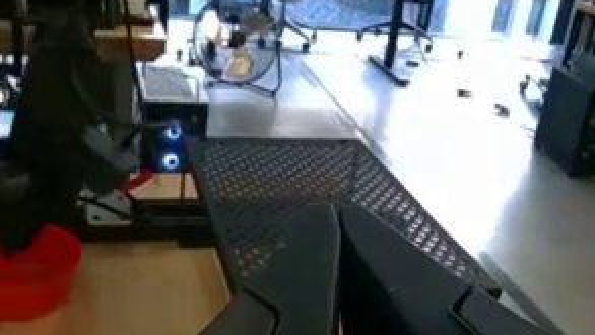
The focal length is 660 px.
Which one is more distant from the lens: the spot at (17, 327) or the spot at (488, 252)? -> The spot at (488, 252) is the more distant one.
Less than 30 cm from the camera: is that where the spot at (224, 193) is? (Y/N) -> N
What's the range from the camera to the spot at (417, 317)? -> Approximately 7.1 cm.
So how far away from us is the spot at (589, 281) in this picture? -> Approximately 258.0 cm.
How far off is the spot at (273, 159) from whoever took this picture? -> The depth is 72.8 cm.
